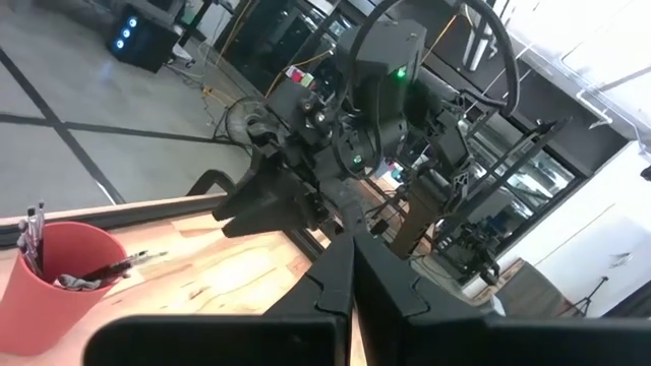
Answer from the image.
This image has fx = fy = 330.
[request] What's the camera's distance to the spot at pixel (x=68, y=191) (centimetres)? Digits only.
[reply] 157.2
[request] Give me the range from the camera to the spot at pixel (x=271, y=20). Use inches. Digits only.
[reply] 192.0
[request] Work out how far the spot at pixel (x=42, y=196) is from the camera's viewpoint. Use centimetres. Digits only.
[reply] 144.9
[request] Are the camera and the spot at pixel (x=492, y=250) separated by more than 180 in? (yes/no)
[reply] No
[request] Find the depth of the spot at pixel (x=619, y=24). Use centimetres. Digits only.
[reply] 301.8
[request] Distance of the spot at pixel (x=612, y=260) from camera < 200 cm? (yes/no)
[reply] No
